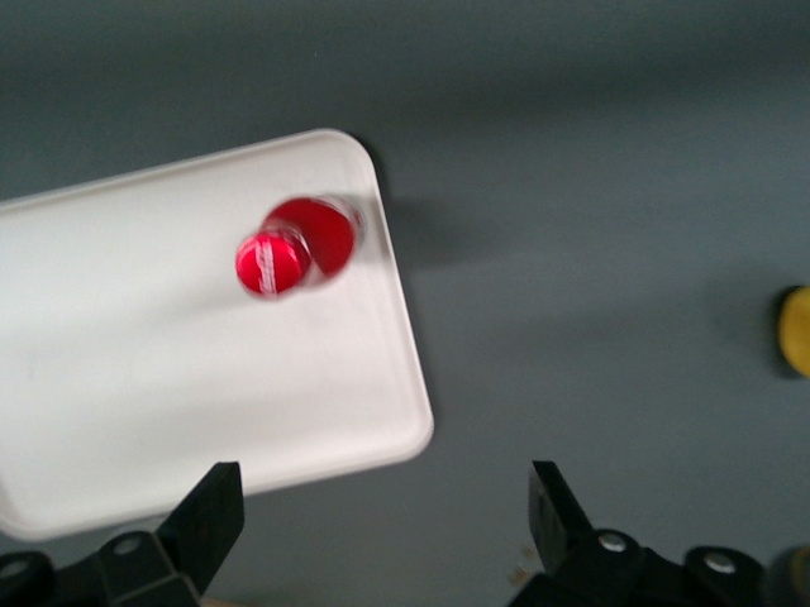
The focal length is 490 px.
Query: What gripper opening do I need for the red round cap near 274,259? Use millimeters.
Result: I'd put it at 30 millimeters.
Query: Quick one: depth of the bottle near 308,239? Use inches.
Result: It's about 8 inches away.
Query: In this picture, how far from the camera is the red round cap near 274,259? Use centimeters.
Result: Somewhere near 20 centimeters.
